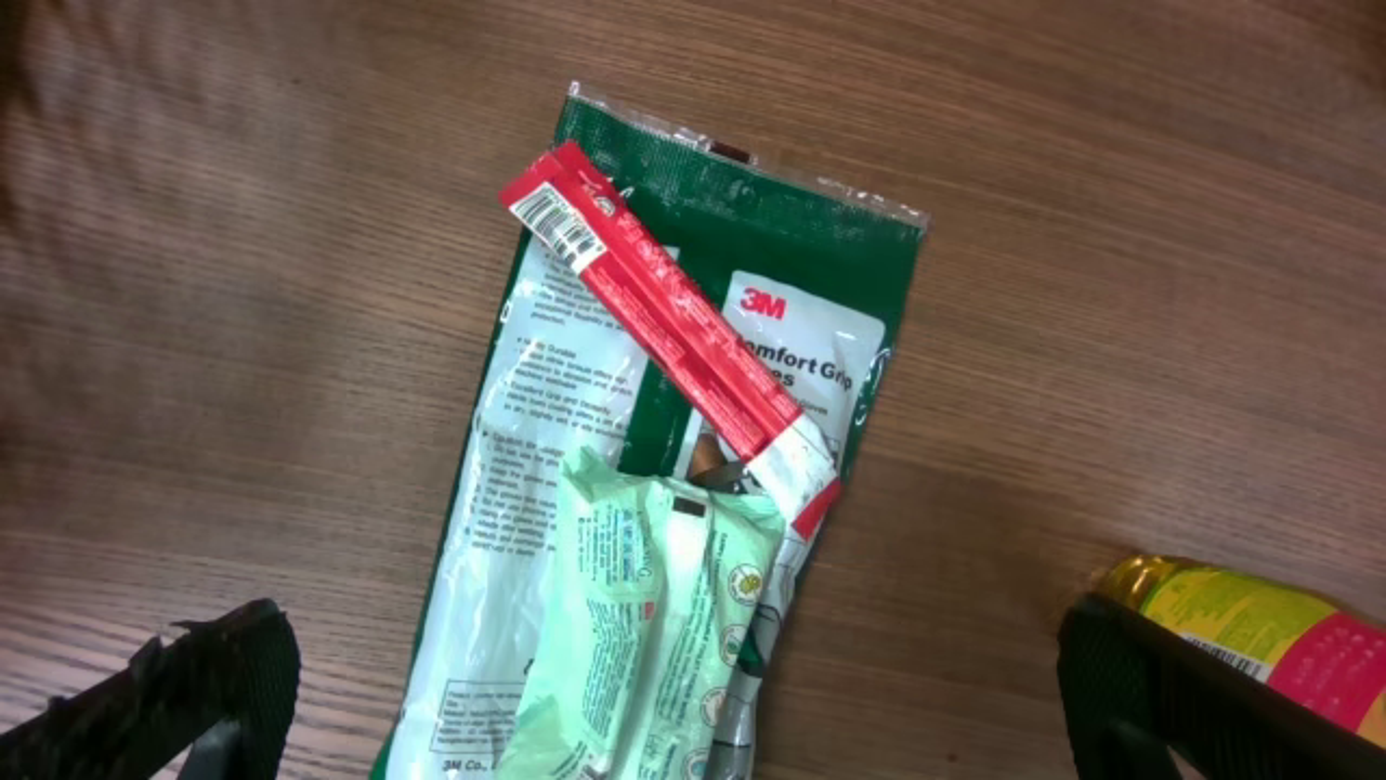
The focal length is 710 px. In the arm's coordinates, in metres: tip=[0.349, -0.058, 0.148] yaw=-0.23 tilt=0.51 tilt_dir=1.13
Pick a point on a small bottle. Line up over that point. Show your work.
Small bottle: pixel (1291, 640)
Spot straight below the gripper: (645, 516)
Offset right in the picture: about 0.196 m
Offset up in the picture: about -0.035 m
Picture right, in the arm's axes = (cos(yaw), sin(yaw)) = (cos(-0.23), sin(-0.23)) = (0.974, -0.228)
Picture up, in the arm's axes = (-sin(yaw), cos(yaw)) = (0.228, 0.974)
Move = offset right * picture right + offset up * picture up = 0.196 * (0.974, -0.228) + (-0.035) * (0.228, 0.974) = (0.183, -0.079) m
Goal = tip + move = (0.349, -0.058) + (0.183, -0.079) = (0.532, -0.137) m
Length of the move = sqrt(0.183^2 + (-0.079)^2) = 0.199 m
Already lined up (within 0.02 m)? 0.199 >= 0.02, so no
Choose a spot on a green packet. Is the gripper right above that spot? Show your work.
Green packet: pixel (665, 544)
Spot straight below the gripper: (645, 516)
Offset right in the picture: about 0.007 m
Offset up in the picture: about -0.009 m
Picture right, in the arm's axes = (cos(yaw), sin(yaw)) = (cos(-0.23), sin(-0.23)) = (0.974, -0.228)
Picture up, in the arm's axes = (-sin(yaw), cos(yaw)) = (0.228, 0.974)
Move = offset right * picture right + offset up * picture up = 0.007 * (0.974, -0.228) + (-0.009) * (0.228, 0.974) = (0.005, -0.010) m
Goal = tip + move = (0.349, -0.058) + (0.005, -0.010) = (0.354, -0.068) m
Length of the move = sqrt(0.005^2 + (-0.010)^2) = 0.011 m
Lined up (within 0.02 m)? 0.011 < 0.02, so yes
